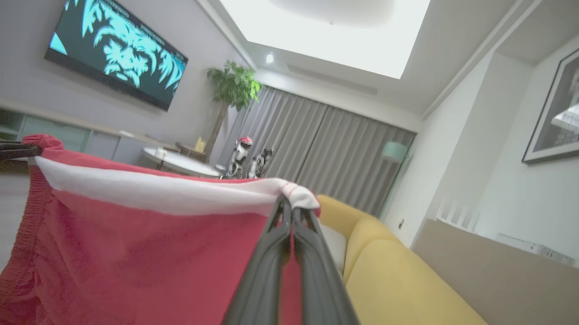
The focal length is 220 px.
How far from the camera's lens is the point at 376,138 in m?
3.469

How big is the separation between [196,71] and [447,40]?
2832 millimetres

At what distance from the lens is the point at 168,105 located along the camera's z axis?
107.14 inches

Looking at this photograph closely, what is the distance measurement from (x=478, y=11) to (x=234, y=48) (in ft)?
9.793

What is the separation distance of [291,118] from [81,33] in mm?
2743

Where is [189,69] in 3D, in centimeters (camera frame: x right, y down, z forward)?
(-128.7, -141.9, 282.4)

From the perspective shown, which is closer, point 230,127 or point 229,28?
point 229,28

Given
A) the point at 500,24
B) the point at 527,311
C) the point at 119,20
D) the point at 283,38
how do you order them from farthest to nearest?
the point at 283,38
the point at 119,20
the point at 500,24
the point at 527,311

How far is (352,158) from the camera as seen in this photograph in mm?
3530

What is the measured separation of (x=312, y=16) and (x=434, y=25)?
112.7 cm

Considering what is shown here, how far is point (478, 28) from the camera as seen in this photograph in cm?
164.2

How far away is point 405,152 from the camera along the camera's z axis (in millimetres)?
2863

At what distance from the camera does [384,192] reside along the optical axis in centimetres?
336.9

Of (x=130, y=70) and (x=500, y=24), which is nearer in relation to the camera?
(x=500, y=24)

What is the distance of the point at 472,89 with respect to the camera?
5.379 ft

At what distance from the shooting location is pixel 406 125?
3322mm

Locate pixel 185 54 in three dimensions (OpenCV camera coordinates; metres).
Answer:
(-1.276, -1.546, 2.693)

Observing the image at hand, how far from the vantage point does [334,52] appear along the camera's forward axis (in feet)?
8.727

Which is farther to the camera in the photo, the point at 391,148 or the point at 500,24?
the point at 391,148

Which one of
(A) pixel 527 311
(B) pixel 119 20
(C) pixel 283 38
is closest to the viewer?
(A) pixel 527 311

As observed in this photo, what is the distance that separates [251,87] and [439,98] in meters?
2.493

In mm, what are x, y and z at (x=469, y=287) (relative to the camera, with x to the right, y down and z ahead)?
(644, 385, 780)

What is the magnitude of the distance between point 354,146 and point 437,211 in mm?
2174
